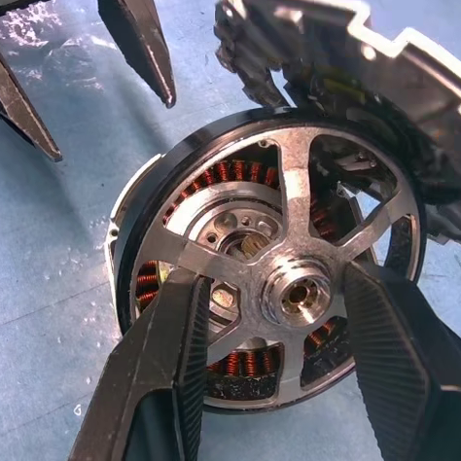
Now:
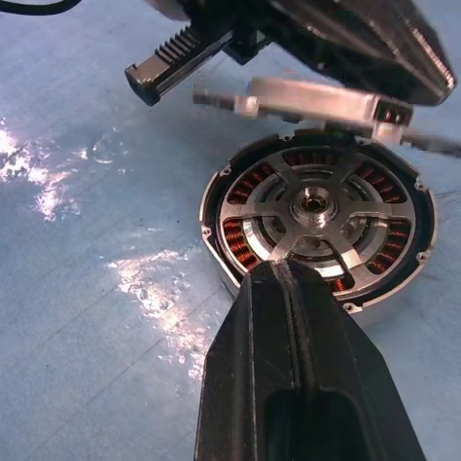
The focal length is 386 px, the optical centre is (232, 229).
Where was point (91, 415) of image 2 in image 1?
out of view
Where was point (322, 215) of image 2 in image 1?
moved
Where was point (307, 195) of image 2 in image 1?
moved
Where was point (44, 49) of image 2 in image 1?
out of view
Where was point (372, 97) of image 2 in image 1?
moved
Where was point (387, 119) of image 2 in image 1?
moved
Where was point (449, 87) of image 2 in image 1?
moved
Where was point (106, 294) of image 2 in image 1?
out of view
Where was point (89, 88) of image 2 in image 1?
out of view
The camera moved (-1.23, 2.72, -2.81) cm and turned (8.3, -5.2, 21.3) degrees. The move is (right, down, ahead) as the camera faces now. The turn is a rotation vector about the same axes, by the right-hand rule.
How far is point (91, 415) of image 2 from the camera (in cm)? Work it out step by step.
Match in image 1: out of view, so can't triangulate
Depth ≈ 15.4 cm
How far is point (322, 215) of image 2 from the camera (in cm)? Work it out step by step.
Match in image 1: it moved, so can't triangulate
Depth ≈ 16.1 cm
